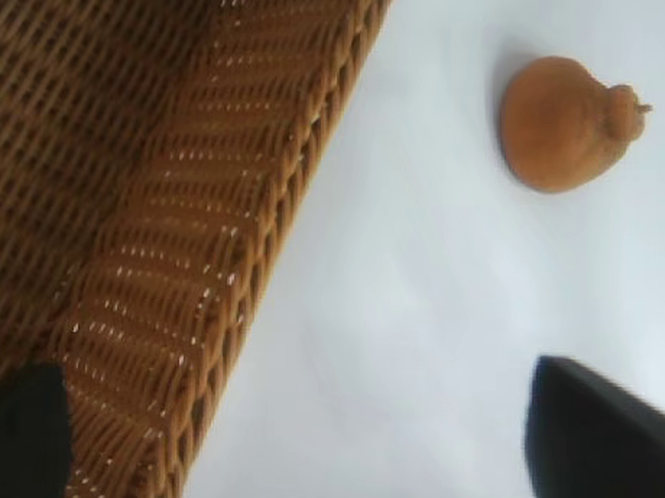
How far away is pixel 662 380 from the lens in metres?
0.61

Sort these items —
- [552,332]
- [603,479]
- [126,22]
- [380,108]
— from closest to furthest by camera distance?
[603,479]
[126,22]
[380,108]
[552,332]

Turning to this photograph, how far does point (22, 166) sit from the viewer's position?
0.907ft

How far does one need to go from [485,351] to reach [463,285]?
0.05 m

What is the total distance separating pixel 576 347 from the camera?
53.0 cm

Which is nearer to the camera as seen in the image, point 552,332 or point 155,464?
point 155,464

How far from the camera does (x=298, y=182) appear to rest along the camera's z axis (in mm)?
254

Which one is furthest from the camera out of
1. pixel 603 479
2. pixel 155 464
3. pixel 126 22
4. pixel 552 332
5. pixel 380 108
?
pixel 552 332

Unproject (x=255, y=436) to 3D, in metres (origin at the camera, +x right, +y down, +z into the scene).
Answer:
(-0.037, 0.091, 0.359)

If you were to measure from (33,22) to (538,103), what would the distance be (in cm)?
29.8

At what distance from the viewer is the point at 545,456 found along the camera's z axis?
4.65 inches

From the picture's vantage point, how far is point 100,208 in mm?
296

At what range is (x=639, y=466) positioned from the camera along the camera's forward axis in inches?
3.57

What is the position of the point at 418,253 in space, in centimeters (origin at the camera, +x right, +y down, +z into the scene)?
(4.9, 0.3, 42.7)

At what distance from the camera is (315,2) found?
11.38 inches

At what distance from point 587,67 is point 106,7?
14.01 inches

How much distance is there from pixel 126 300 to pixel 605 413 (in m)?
0.21

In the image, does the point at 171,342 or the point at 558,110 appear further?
the point at 558,110

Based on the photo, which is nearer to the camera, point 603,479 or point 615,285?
point 603,479

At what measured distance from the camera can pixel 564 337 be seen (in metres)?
0.52

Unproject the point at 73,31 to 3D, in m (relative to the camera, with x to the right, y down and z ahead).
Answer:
(-0.100, -0.084, 0.287)

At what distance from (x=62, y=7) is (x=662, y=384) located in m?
0.53

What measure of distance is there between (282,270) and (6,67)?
155 millimetres
